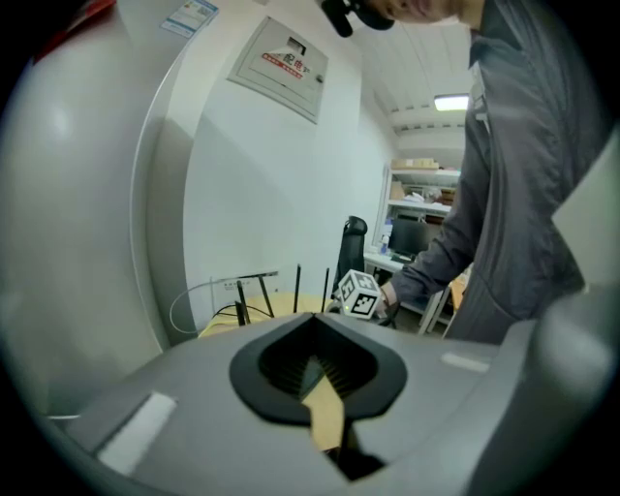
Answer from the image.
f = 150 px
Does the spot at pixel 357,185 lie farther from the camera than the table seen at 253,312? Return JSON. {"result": true}
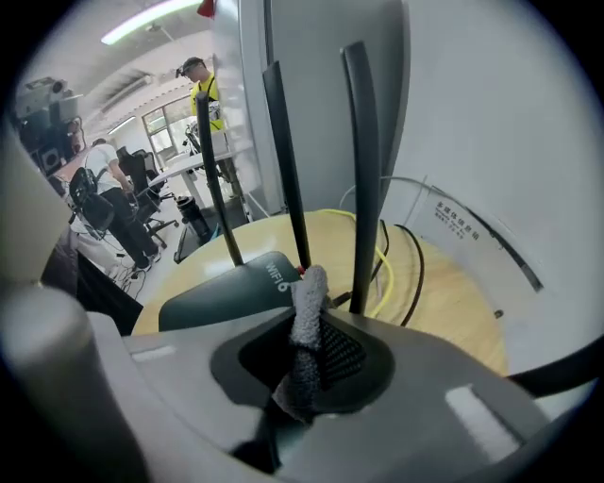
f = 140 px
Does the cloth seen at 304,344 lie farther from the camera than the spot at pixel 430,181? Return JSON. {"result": false}
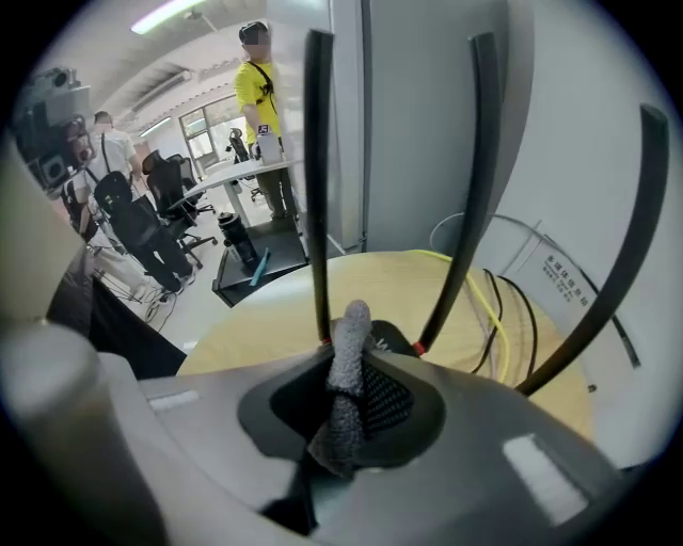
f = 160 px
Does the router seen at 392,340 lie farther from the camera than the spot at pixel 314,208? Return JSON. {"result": true}
